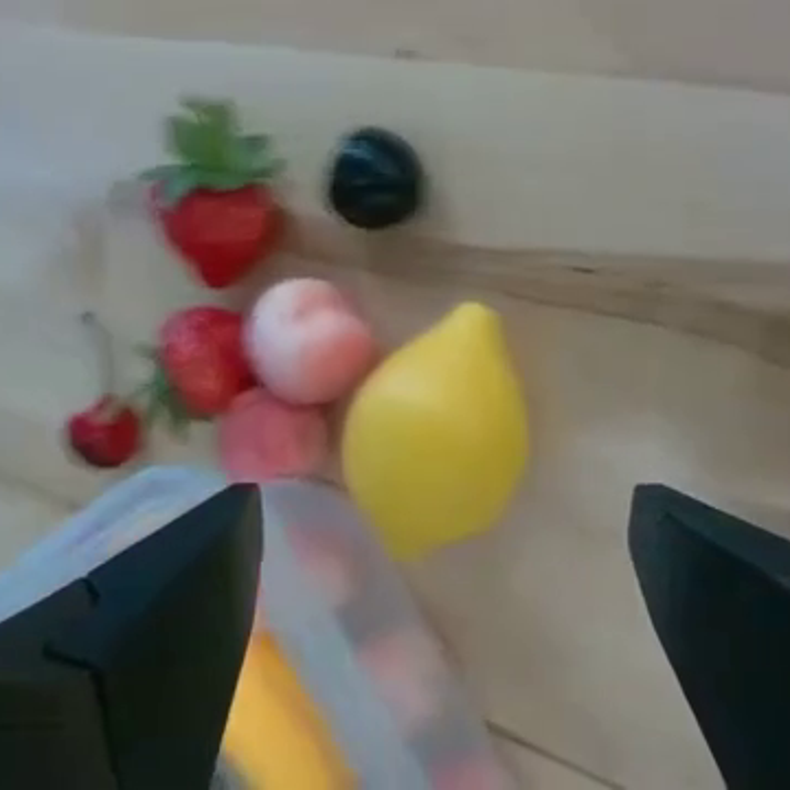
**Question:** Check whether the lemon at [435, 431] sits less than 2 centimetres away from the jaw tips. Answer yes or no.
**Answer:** No.

